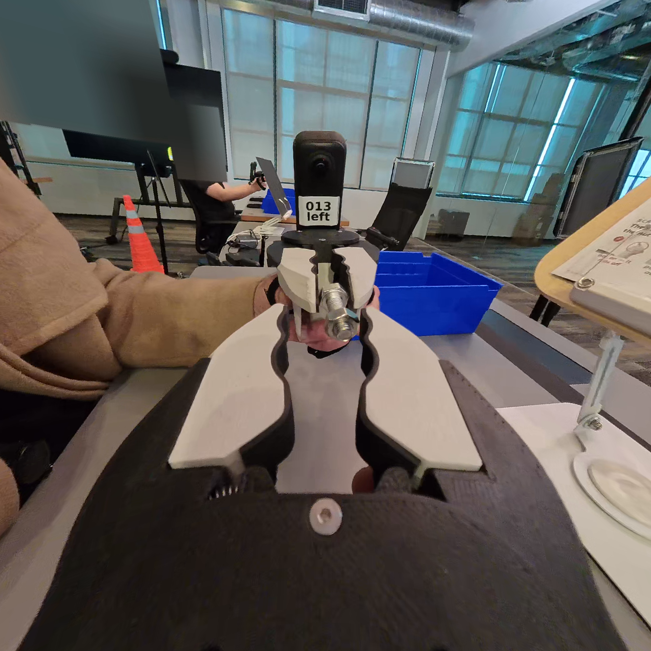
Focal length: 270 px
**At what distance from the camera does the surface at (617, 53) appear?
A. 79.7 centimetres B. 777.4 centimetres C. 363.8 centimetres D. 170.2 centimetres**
C

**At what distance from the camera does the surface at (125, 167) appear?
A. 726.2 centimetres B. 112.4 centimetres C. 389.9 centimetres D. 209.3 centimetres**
C

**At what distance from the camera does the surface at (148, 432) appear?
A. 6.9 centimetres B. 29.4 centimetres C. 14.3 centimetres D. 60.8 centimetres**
A

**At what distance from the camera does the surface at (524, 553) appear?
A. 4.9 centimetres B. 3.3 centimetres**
A

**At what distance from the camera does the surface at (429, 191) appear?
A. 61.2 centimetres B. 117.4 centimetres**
B

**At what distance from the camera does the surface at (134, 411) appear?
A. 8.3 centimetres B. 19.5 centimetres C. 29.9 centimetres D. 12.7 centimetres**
C

